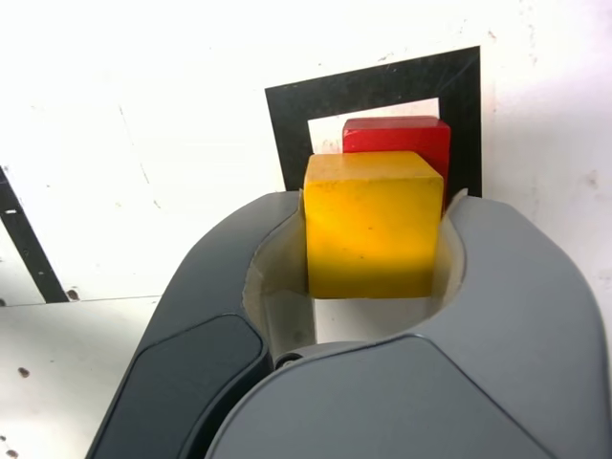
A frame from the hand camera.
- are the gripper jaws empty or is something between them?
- Something is between them
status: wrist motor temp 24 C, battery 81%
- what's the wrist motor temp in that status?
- 24 C
- Depth reading at the small solid red cube at <405, 141>? Use cm. A rough figure will do.
- 14 cm
- Find the distance between the point at <560, 32> and the camera. Use cm. A rough figure will do.
- 15 cm
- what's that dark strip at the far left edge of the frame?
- It's a black line or strip of tape on the white surface.
- dist the point at <560, 32> to the point at <116, 188>? Use cm. A rough figure will do.
- 23 cm
- What's the length of the vector from the small solid yellow cube at <374, 225> to the small solid red cube at <405, 141>? Use cm. A rough figure will do.
- 5 cm
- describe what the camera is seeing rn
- A grey gripper is around a yellow block, with a red block right behind it. They're over a white, scuffed surface with a black square outline marked on it. Part of another black line shows at the left edge.
